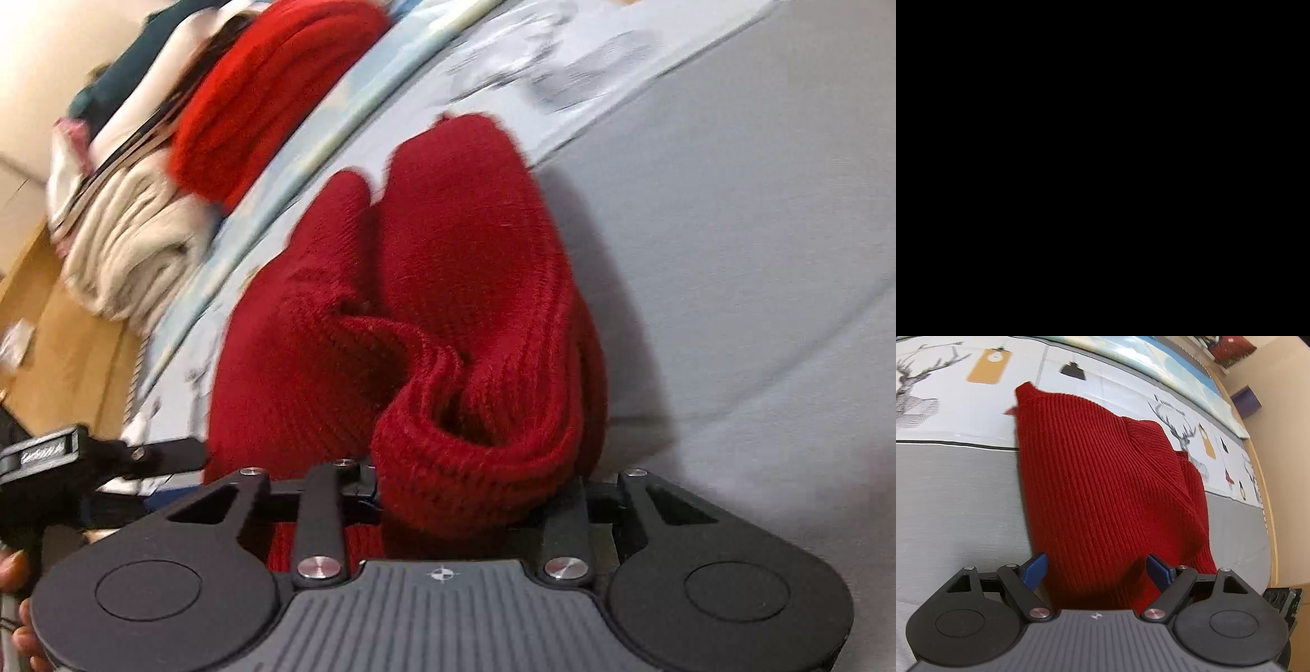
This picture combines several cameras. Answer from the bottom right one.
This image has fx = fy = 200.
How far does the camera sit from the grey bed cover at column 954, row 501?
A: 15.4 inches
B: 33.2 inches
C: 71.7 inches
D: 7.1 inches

D

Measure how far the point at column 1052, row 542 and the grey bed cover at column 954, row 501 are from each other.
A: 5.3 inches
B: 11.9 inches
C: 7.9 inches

A

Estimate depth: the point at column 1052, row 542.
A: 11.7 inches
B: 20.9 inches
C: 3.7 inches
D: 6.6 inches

D

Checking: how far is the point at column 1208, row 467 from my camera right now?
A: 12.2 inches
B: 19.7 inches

B

